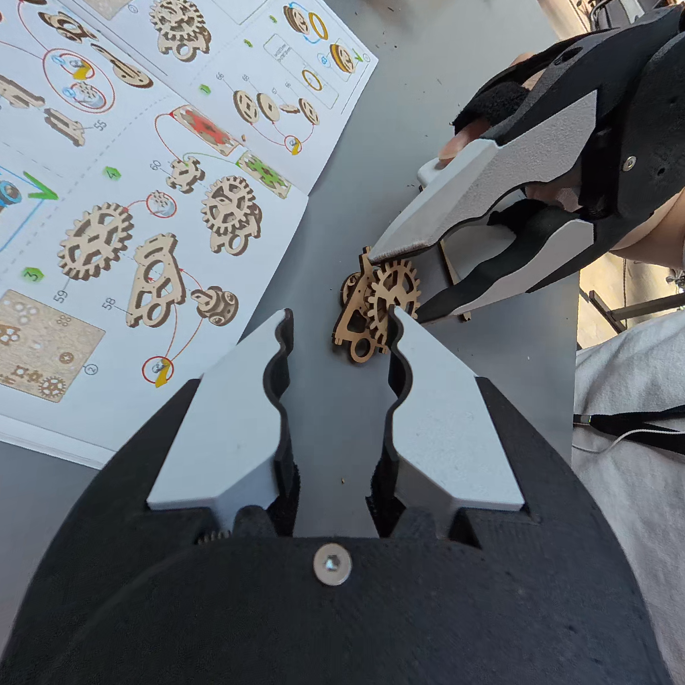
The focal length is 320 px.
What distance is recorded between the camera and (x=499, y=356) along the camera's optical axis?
248 millimetres

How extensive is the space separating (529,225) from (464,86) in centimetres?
24.4

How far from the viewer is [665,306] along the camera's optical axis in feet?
6.906

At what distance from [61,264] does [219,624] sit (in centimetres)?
11.6

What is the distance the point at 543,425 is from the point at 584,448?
0.056 meters

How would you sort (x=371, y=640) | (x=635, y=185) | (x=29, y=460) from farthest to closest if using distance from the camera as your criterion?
(x=635, y=185) → (x=29, y=460) → (x=371, y=640)

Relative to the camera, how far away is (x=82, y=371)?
10.7 cm

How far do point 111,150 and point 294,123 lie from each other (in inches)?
3.98

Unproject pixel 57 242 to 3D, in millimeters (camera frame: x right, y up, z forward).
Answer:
(-93, 33, 105)

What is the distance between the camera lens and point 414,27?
285 millimetres

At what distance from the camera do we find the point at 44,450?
101mm

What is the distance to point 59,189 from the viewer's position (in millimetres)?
106

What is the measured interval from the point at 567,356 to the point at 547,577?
317mm

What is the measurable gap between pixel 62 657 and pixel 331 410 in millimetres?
121

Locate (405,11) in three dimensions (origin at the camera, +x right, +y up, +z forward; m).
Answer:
(0.056, 0.291, 0.282)

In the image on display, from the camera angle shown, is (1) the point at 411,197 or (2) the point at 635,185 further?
(1) the point at 411,197

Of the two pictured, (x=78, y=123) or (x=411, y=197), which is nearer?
(x=78, y=123)

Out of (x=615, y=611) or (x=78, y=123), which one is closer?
(x=615, y=611)

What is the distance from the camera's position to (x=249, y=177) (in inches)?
5.72

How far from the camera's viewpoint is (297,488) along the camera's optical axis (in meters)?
0.141

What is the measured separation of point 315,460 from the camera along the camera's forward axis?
14.9 cm

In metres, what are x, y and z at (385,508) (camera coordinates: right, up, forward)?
(0.021, -0.082, 0.160)

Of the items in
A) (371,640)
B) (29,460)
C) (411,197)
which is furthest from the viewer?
(411,197)
